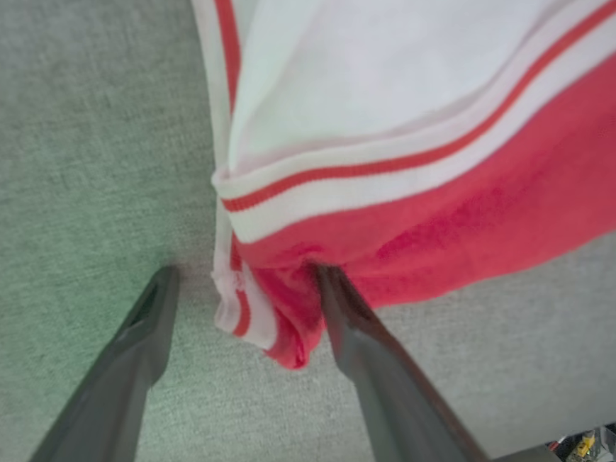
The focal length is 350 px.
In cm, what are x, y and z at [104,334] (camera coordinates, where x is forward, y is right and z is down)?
(9.4, -6.0, 3.1)

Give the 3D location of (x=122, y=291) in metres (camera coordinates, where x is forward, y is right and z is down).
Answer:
(0.091, -0.052, 0.017)

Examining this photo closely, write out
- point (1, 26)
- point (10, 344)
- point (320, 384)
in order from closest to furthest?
point (1, 26) → point (10, 344) → point (320, 384)

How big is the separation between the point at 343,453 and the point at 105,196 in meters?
0.138

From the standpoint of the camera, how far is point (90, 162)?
76mm

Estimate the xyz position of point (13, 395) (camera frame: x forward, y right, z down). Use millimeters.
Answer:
(94, -92, 52)

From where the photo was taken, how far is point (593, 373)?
17.0cm

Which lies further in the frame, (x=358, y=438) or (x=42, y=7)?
(x=358, y=438)

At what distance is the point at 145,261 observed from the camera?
90mm

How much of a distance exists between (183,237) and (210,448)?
0.294 ft

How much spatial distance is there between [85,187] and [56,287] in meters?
0.031

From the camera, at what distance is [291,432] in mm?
135

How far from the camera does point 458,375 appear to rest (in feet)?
0.474

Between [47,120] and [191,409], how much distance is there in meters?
0.104

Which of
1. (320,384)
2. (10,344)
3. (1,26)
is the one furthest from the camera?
(320,384)

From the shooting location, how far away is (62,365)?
0.314 feet

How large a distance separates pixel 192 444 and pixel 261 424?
2.7 centimetres

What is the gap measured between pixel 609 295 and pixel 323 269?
0.125m

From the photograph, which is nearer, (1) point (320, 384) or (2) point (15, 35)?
(2) point (15, 35)

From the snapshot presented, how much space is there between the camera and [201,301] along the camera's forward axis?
10.1 centimetres

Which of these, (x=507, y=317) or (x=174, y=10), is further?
(x=507, y=317)

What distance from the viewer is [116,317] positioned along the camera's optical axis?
0.093 m

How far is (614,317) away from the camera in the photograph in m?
0.156
